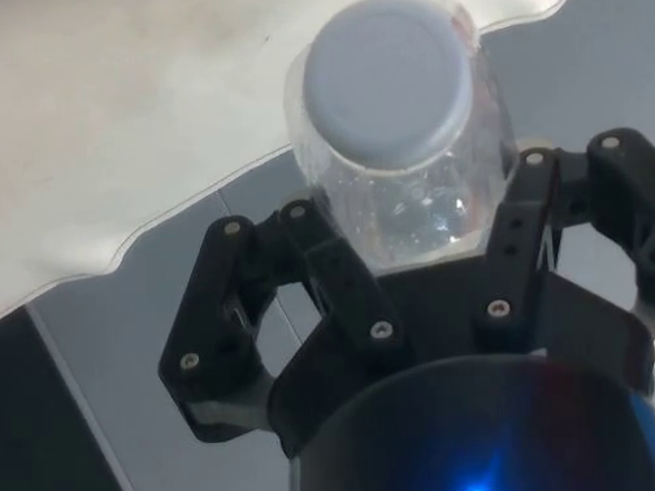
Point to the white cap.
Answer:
(391, 72)

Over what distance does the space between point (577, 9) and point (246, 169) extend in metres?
0.690

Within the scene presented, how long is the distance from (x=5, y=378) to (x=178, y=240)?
0.342 m

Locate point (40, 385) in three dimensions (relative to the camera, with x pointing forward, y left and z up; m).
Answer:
(1.273, 0.465, -0.227)

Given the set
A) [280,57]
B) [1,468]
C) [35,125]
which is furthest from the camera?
[1,468]

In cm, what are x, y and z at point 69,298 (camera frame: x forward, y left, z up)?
(134.3, 44.1, -9.0)

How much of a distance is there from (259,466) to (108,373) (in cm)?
30.2

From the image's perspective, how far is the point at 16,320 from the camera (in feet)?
4.263

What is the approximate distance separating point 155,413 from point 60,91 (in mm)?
1091

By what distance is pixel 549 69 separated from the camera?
1.146 metres

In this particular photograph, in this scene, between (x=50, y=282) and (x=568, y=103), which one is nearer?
(x=50, y=282)

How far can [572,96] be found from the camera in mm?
1143

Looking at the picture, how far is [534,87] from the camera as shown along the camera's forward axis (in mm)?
1149

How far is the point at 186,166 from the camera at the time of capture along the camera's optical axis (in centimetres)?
53.8

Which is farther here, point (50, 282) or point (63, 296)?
point (63, 296)

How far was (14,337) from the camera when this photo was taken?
1.277m

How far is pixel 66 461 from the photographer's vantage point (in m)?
1.235

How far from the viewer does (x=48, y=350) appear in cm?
133.6
